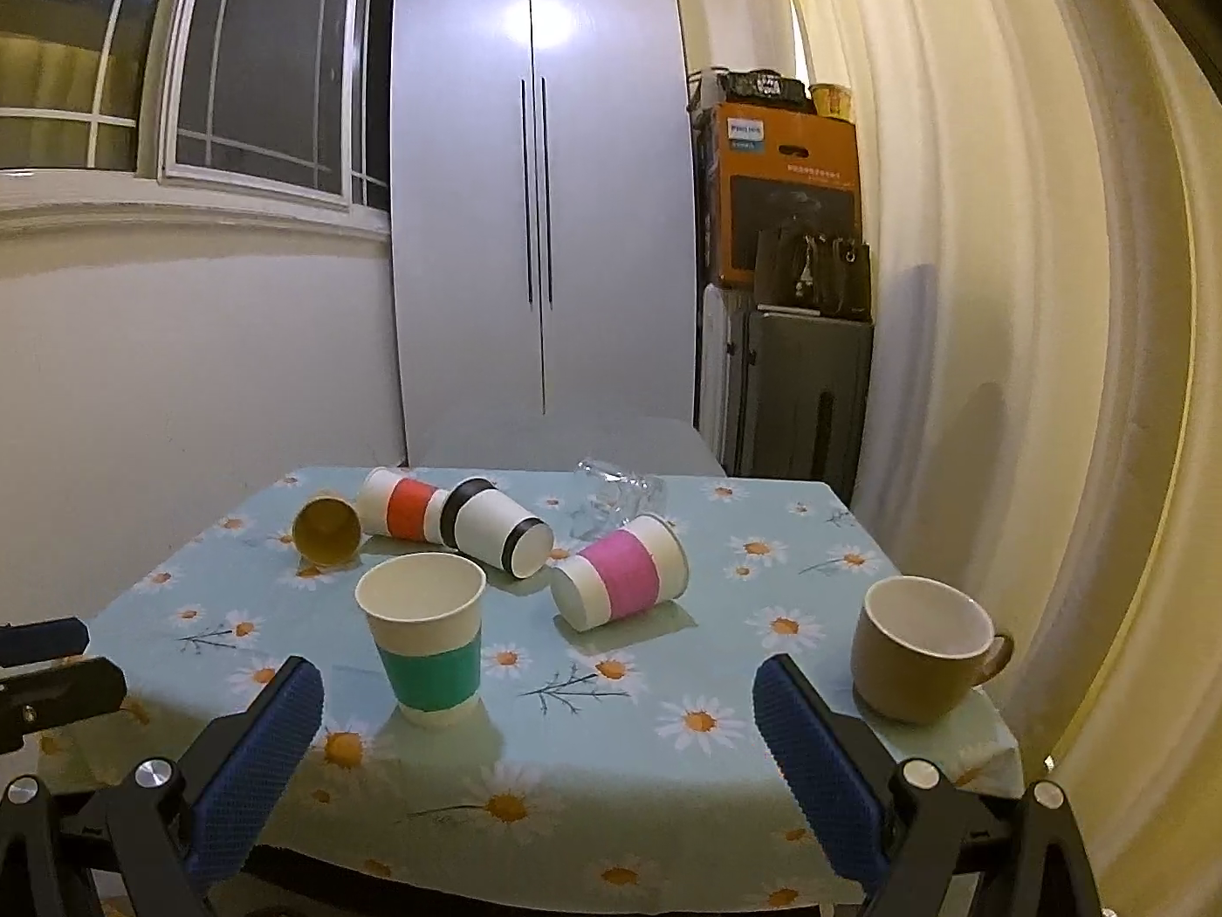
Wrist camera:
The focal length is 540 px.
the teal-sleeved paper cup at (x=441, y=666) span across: 0.060 meters
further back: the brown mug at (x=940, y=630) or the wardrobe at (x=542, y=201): The wardrobe
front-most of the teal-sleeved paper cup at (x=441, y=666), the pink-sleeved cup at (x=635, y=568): The teal-sleeved paper cup
